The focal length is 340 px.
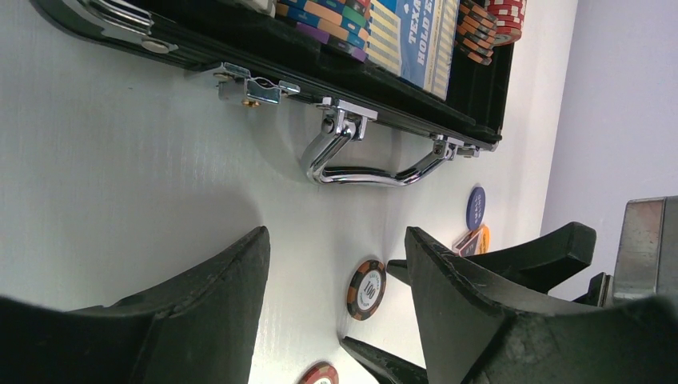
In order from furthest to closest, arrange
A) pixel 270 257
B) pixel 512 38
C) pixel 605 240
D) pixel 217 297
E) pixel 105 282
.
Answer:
pixel 605 240 → pixel 512 38 → pixel 270 257 → pixel 105 282 → pixel 217 297

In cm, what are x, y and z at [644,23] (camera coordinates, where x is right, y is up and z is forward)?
(59.2, 33.0, 66.5)

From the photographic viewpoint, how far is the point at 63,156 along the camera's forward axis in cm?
9.5

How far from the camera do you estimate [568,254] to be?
0.150m

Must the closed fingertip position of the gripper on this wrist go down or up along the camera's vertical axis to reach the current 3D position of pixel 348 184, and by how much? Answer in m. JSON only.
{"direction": "up", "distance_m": 0.023}

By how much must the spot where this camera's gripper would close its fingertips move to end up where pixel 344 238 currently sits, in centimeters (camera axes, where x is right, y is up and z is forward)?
(0.4, -0.9, 5.1)

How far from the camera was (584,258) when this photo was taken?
0.492 ft

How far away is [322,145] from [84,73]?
0.082 meters

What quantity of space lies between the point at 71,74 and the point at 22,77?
0.010 metres

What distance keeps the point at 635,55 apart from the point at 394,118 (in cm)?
78.7

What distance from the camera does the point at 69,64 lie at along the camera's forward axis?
9.4cm

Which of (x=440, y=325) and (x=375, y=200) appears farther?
(x=375, y=200)

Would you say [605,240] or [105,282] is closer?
[105,282]

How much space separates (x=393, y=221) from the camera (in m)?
0.243

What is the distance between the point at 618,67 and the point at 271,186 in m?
0.834

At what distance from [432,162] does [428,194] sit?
6.2 cm

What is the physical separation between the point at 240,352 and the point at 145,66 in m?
0.094

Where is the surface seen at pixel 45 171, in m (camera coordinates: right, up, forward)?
(-0.081, 0.006, 0.093)

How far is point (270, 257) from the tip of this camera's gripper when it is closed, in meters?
0.034

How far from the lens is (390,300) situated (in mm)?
256

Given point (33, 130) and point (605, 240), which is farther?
point (605, 240)

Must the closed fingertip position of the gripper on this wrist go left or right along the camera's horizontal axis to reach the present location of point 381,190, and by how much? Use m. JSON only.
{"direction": "right", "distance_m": 0.028}

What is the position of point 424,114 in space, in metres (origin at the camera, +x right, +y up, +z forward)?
(0.044, 0.041, 0.182)

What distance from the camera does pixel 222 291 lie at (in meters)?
0.090

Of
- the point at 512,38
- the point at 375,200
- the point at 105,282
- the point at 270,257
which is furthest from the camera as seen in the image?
the point at 512,38

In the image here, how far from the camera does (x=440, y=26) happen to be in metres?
0.195

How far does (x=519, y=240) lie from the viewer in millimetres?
582
